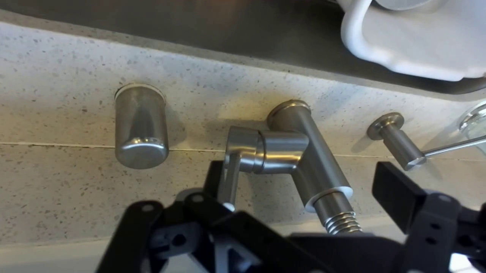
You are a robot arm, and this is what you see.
How long is the metal cylinder @ 141,124 in actual size in centimeters? Roughly is fine. Tell me briefly.
=> The maximum extent of the metal cylinder @ 141,124 is roughly 8cm.
